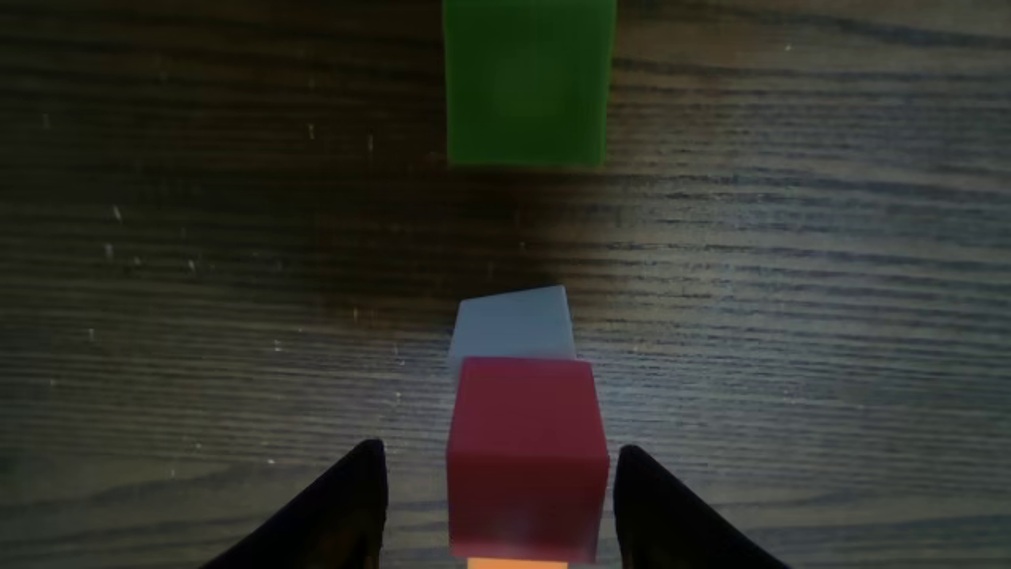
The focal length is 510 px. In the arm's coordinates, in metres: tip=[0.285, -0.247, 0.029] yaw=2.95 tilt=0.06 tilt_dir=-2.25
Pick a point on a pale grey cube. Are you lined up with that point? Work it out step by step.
Pale grey cube: pixel (509, 327)
Where the gripper would land: (495, 475)
Offset right in the picture ≈ 0.003 m
Offset up in the picture ≈ 0.018 m
Picture right, in the arm's axes = (cos(yaw), sin(yaw)) = (cos(2.95), sin(2.95)) = (-0.982, 0.190)
Picture up, in the arm's axes = (-sin(yaw), cos(yaw)) = (-0.190, -0.982)
Move = offset right × picture right + offset up × picture up = 0.003 × (-0.982, 0.190) + 0.018 × (-0.190, -0.982) = (-0.006, -0.017) m
Target = tip + move = (0.285, -0.247) + (-0.006, -0.017) = (0.279, -0.264) m
Distance to move = √((-0.006)² + (-0.017)²) = 0.018 m
Lined up (within 0.02 m)? 0.018 < 0.02, so yes
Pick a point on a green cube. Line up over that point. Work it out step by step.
Green cube: pixel (526, 79)
Where the gripper would land: (495, 475)
Offset right in the picture ≈ 0.005 m
Offset up in the picture ≈ 0.068 m
Picture right, in the arm's axes = (cos(yaw), sin(yaw)) = (cos(2.95), sin(2.95)) = (-0.982, 0.190)
Picture up, in the arm's axes = (-sin(yaw), cos(yaw)) = (-0.190, -0.982)
Move = offset right × picture right + offset up × picture up = 0.005 × (-0.982, 0.190) + 0.068 × (-0.190, -0.982) = (-0.018, -0.066) m
Target = tip + move = (0.285, -0.247) + (-0.018, -0.066) = (0.267, -0.313) m
Distance to move = √((-0.018)² + (-0.066)²) = 0.068 m
Already lined up (within 0.02 m)? 0.068 ≥ 0.02, so no
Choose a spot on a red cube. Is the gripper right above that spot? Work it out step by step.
Red cube: pixel (526, 459)
Where the gripper would land: (495, 475)
Offset right in the picture ≈ 0.005 m
Offset up in the picture ≈ 0.015 m
Picture right, in the arm's axes = (cos(yaw), sin(yaw)) = (cos(2.95), sin(2.95)) = (-0.982, 0.190)
Picture up, in the arm's axes = (-sin(yaw), cos(yaw)) = (-0.190, -0.982)
Move = offset right × picture right + offset up × picture up = 0.005 × (-0.982, 0.190) + 0.015 × (-0.190, -0.982) = (-0.008, -0.014) m
Target = tip + move = (0.285, -0.247) + (-0.008, -0.014) = (0.277, -0.261) m
Distance to move = √((-0.008)² + (-0.014)²) = 0.016 m
Lined up (within 0.02 m)? 0.016 < 0.02, so yes
